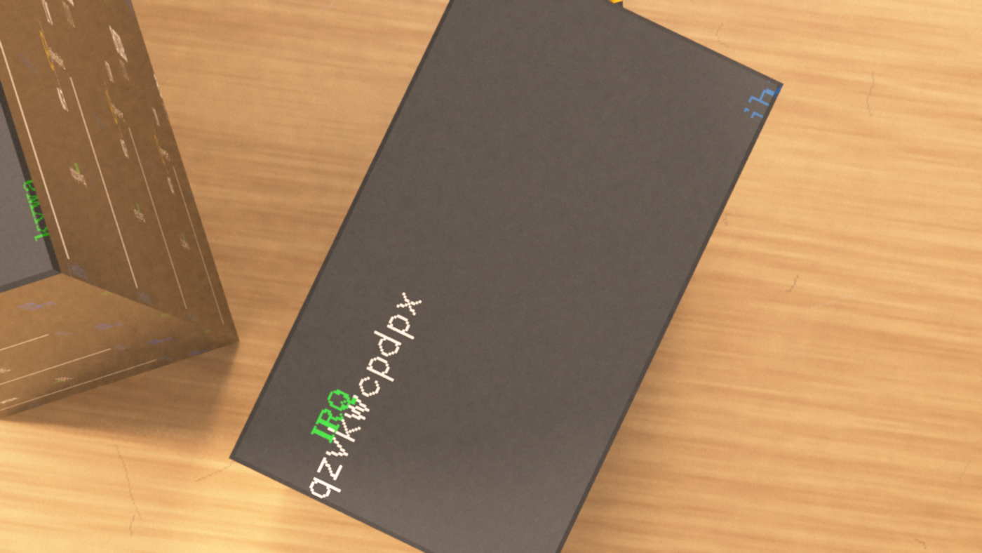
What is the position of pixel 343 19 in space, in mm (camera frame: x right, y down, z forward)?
(-33, -58, 698)

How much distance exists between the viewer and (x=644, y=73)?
0.514 metres

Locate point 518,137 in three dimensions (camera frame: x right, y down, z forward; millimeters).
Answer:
(4, -23, 513)

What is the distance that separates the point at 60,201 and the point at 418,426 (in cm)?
10.1

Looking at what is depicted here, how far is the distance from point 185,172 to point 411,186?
0.189 metres

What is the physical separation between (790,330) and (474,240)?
0.642 feet

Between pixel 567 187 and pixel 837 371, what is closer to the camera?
pixel 567 187

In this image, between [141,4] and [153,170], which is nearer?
[153,170]

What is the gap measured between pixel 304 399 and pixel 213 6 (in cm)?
20.6

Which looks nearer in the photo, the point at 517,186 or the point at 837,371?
the point at 517,186

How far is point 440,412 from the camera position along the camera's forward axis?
511 mm

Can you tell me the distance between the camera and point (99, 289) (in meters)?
0.444

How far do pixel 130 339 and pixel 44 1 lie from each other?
9.2cm

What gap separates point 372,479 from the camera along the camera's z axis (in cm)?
51.0

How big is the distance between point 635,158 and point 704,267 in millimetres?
184

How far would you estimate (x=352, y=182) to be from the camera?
69.6cm

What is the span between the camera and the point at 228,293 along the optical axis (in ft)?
2.278

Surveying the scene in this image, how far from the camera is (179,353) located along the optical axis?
0.663 m

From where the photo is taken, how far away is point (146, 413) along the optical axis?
2.274ft

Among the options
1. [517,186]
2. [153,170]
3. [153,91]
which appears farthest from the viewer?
[153,91]

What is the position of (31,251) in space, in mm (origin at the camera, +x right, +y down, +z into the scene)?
(-59, -3, 402)

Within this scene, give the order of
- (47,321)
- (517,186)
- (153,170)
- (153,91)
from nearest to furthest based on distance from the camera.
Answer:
(47,321)
(517,186)
(153,170)
(153,91)

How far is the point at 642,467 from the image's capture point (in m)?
0.693
